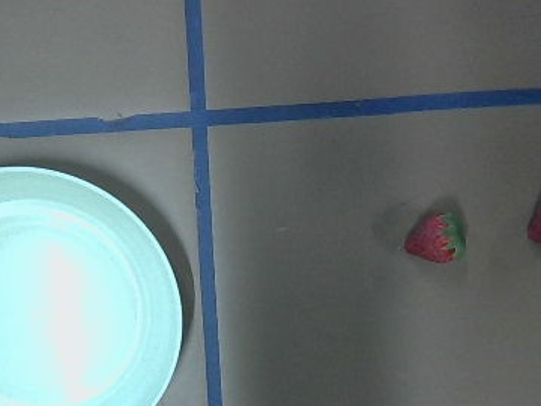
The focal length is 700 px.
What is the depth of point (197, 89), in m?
0.435
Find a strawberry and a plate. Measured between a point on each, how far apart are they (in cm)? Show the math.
Strawberry: pixel (436, 241), depth ~ 42.6 cm
Plate: pixel (29, 301), depth ~ 46.5 cm
Difference across the image ~ 25.9 cm
Depth difference = 46.5 - 42.6 = 3.9 cm
Distance = sqrt(difference across the image**2 + depth difference**2) = sqrt(25.9**2 + 3.9**2) = 26.2 cm
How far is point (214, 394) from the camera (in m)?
0.485
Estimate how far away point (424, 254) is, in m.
0.437
